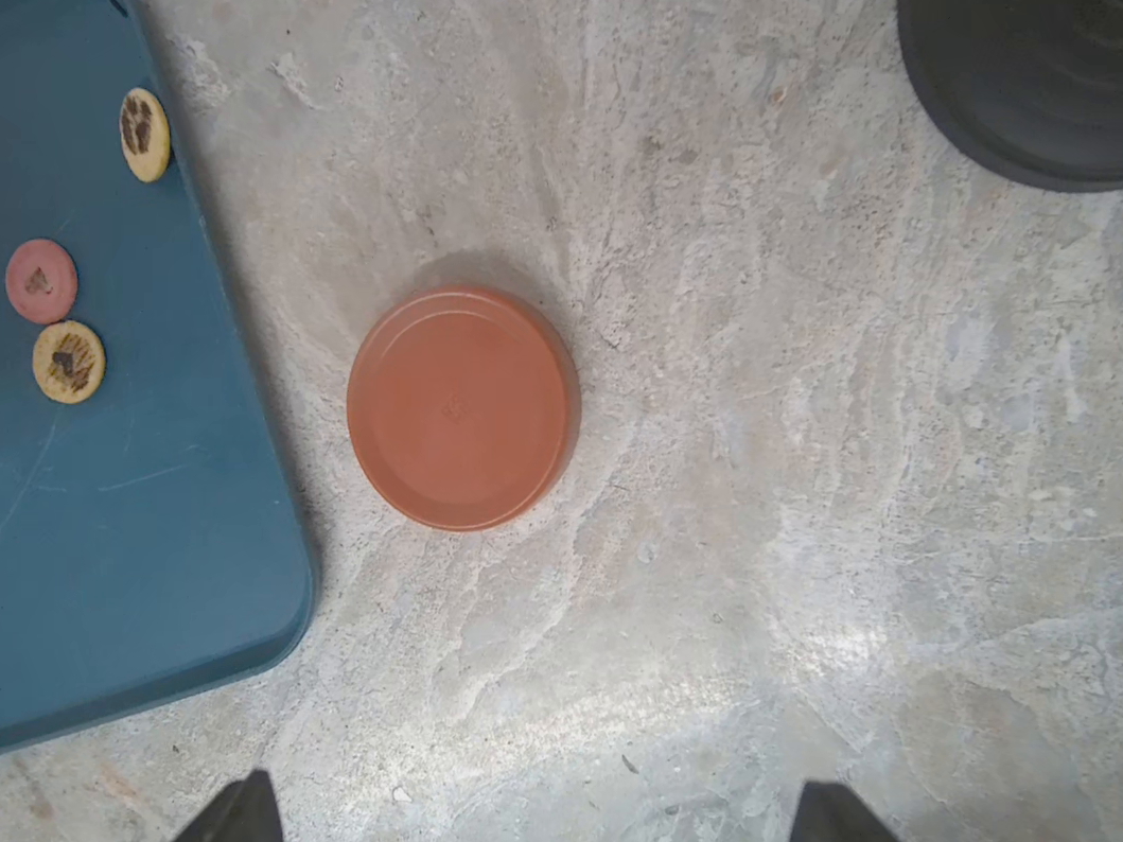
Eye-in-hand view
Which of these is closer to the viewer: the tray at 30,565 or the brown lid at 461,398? the brown lid
